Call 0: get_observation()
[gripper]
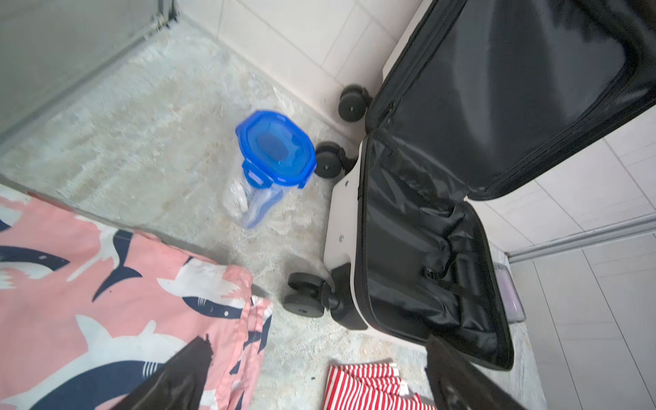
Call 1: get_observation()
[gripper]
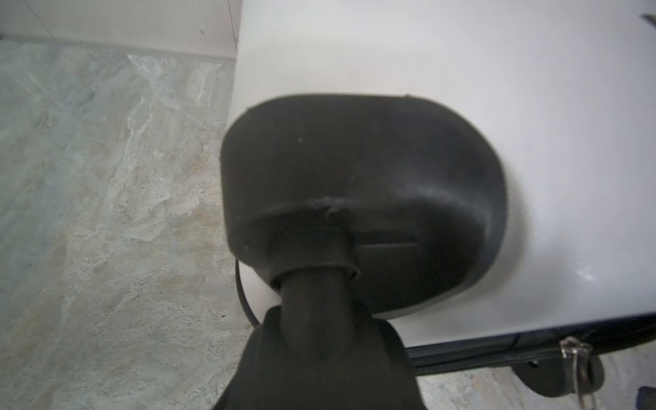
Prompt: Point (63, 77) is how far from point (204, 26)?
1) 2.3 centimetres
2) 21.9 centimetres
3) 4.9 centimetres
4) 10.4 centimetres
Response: 2)

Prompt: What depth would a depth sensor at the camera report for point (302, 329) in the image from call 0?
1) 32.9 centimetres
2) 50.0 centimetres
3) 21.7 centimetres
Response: 1)

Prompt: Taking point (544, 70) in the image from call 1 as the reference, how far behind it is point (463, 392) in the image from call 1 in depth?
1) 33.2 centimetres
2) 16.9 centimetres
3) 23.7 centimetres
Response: 2)

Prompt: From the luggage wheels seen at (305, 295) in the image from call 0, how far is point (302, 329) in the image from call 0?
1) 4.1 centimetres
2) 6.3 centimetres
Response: 2)

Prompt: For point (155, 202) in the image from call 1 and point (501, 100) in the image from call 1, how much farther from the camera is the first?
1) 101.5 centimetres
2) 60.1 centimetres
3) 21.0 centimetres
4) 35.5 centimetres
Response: 3)

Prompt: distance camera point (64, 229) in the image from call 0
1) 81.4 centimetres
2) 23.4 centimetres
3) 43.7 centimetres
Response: 2)

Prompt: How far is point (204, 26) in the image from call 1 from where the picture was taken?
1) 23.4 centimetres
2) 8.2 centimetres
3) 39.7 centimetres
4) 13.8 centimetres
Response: 3)

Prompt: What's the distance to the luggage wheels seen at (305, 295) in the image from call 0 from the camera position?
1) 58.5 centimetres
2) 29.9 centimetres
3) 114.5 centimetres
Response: 2)

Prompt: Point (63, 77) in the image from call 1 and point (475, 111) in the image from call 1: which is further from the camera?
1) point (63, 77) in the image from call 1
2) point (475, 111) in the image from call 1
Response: 1)

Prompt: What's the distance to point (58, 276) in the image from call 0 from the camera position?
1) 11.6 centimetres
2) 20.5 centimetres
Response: 2)

